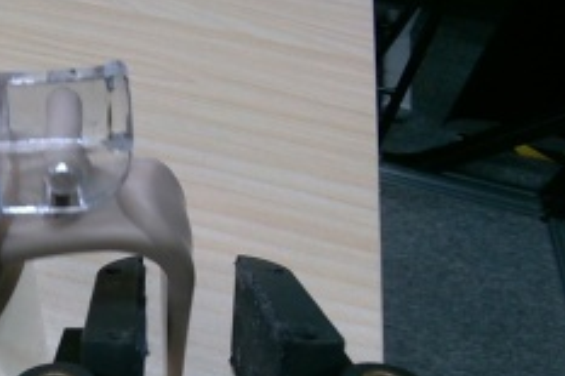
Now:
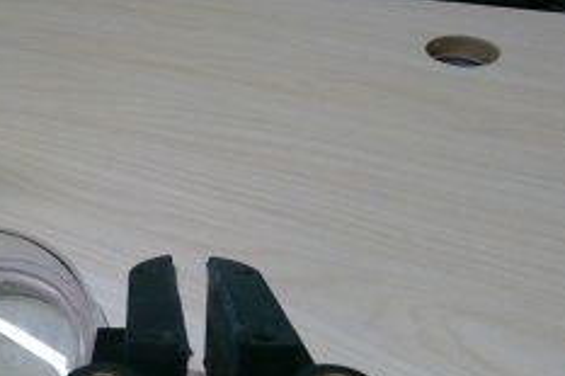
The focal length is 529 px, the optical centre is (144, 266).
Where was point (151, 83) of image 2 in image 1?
out of view
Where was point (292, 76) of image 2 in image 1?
out of view
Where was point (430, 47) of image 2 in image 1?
out of view
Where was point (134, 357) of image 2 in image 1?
on the gripper
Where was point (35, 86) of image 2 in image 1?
out of view
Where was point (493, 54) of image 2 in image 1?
out of view
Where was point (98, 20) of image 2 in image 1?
out of view
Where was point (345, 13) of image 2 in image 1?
out of view
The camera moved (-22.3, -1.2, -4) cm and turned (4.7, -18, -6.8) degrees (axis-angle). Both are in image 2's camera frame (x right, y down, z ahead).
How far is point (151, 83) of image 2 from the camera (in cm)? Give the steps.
Same point in image 1: out of view, so can't triangulate
Estimated depth ≈ 40.5 cm
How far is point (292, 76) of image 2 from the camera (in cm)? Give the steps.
Same point in image 1: out of view, so can't triangulate
Estimated depth ≈ 39.2 cm
